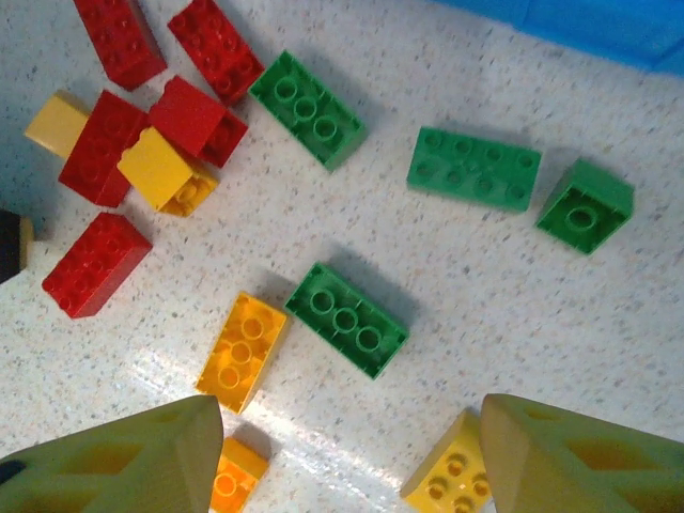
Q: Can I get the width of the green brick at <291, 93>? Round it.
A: 0.03 meters.
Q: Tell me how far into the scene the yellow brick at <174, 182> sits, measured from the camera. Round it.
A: 0.23 meters.
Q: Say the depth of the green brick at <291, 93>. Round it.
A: 0.24 meters.
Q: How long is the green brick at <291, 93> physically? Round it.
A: 0.07 meters.
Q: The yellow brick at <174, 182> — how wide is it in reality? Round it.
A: 0.03 meters.
